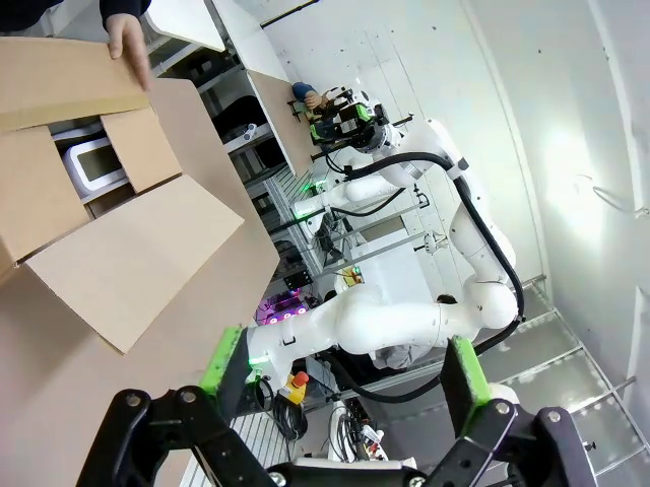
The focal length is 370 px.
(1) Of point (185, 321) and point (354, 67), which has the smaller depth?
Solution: Point (185, 321)
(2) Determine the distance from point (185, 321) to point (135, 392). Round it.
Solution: About 2 ft
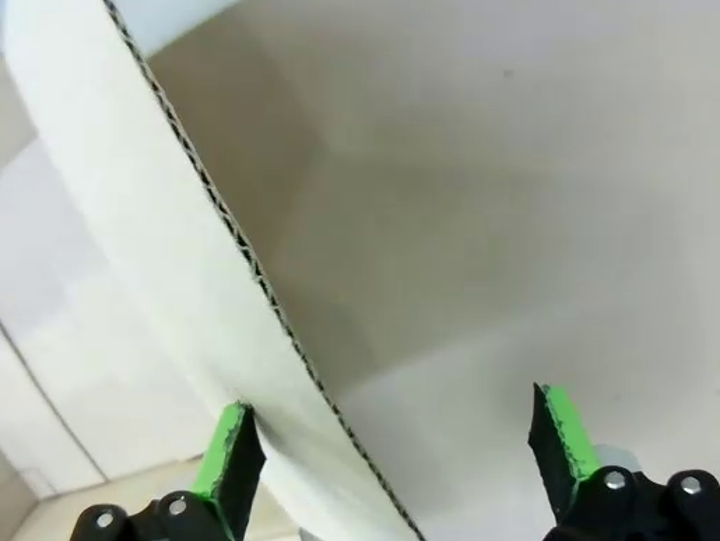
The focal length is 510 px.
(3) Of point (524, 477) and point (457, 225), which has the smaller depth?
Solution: Point (457, 225)
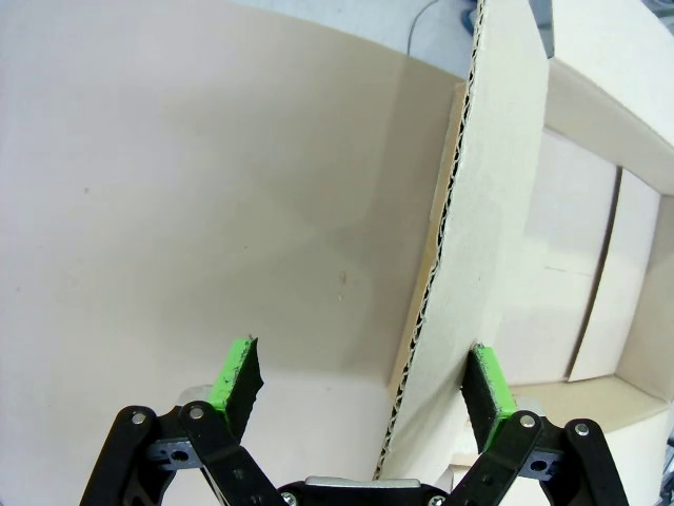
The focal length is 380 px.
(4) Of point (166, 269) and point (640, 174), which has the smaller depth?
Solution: Point (166, 269)
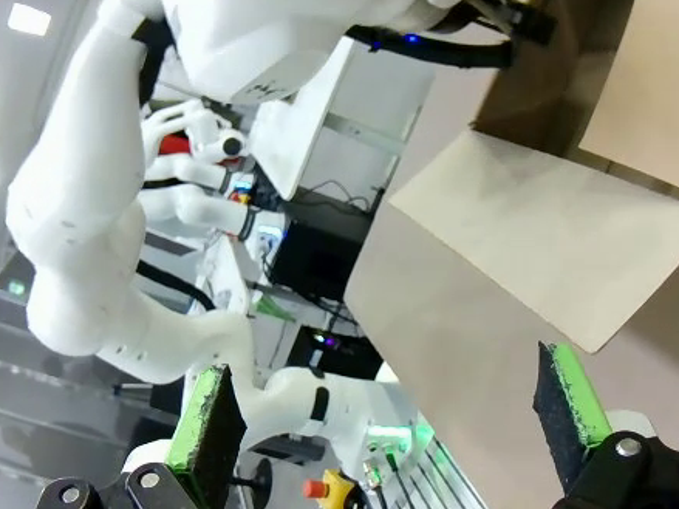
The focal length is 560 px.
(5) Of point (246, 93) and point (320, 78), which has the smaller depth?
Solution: Point (246, 93)
